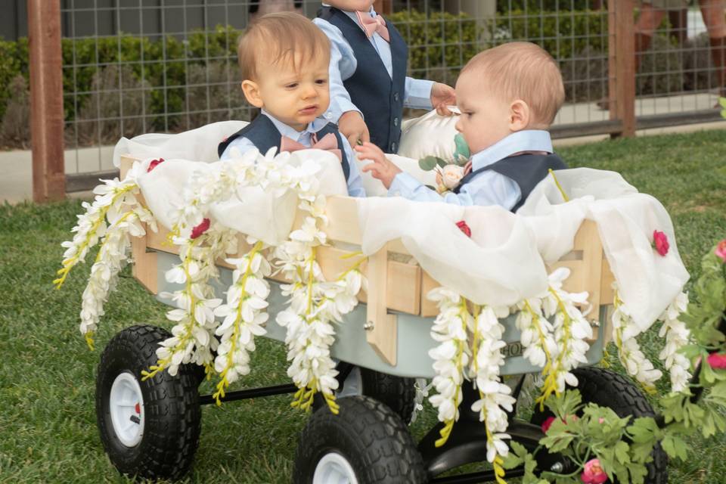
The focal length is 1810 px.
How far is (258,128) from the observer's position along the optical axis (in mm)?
4436

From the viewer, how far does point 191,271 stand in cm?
380

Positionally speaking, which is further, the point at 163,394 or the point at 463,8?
the point at 463,8

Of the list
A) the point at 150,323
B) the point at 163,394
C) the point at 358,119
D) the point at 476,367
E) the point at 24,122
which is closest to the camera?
the point at 476,367

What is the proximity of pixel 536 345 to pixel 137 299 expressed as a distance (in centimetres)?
385

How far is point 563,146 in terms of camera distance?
12.7m

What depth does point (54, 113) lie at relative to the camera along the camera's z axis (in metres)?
9.24

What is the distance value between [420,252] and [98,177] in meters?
6.67

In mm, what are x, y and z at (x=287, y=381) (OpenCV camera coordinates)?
(-228, 424, 5504)

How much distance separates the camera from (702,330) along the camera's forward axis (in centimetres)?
292

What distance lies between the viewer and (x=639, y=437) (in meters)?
3.24

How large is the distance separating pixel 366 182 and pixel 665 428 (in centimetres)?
171

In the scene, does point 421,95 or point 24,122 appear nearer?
point 421,95

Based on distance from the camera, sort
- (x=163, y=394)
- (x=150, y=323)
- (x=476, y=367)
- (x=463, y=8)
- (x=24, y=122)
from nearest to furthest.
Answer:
(x=476, y=367) < (x=163, y=394) < (x=150, y=323) < (x=24, y=122) < (x=463, y=8)

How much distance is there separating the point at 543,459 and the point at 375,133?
7.31ft

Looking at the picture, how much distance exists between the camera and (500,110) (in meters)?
3.95

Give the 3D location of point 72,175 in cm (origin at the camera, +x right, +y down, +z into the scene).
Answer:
(-154, -35, 964)

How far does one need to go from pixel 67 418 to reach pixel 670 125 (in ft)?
30.1

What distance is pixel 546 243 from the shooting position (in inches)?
130

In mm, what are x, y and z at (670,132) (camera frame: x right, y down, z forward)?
(2330, -828, 13742)

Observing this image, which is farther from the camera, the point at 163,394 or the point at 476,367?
the point at 163,394

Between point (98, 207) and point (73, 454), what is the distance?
767 mm

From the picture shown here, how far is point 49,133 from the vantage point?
9275mm
